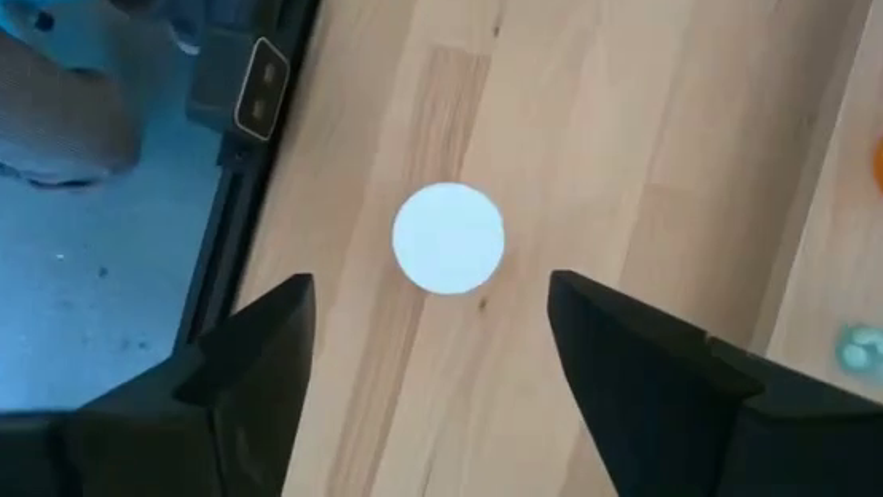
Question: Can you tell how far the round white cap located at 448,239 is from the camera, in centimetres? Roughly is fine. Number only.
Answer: 21

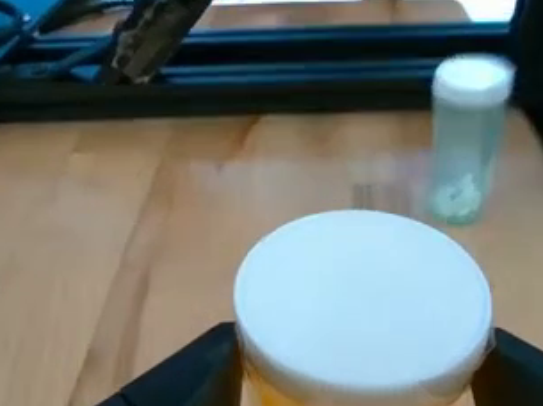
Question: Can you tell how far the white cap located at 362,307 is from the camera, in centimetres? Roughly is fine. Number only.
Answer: 10

